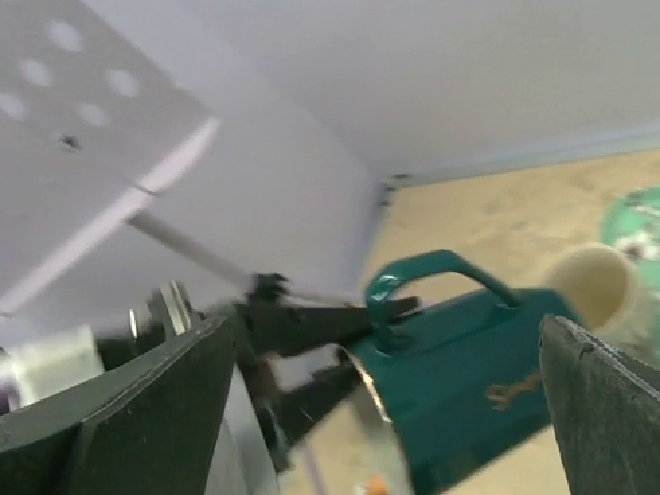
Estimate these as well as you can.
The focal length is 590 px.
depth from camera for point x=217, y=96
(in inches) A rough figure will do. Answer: 34
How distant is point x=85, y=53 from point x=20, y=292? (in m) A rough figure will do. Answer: 0.32
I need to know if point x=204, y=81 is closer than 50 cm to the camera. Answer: no
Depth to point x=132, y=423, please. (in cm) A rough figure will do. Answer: 9
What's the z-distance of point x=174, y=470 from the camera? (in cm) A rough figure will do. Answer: 11
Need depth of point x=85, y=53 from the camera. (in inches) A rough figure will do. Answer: 16
